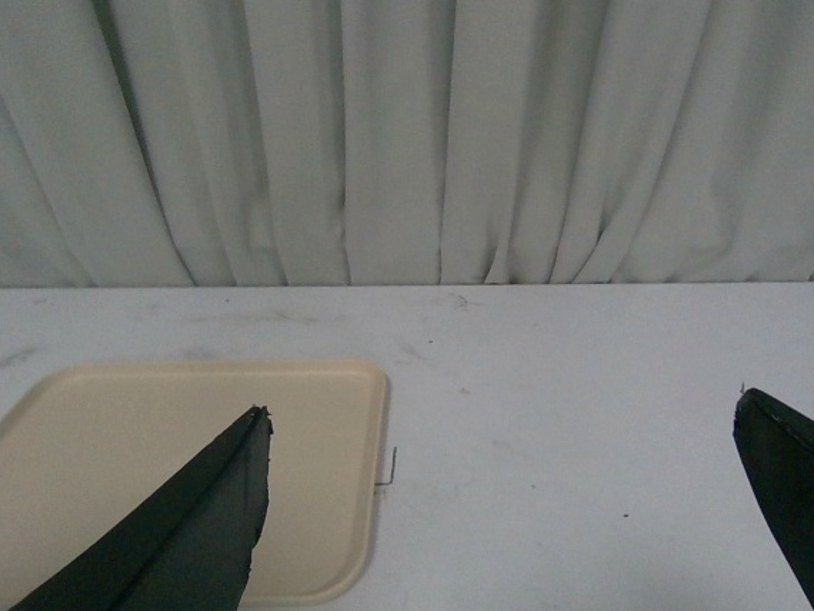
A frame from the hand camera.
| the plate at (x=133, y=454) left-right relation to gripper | left |
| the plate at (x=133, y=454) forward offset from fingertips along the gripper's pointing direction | 22.9 cm |
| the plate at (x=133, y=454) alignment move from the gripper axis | left: 23.7 cm; down: 25.8 cm |
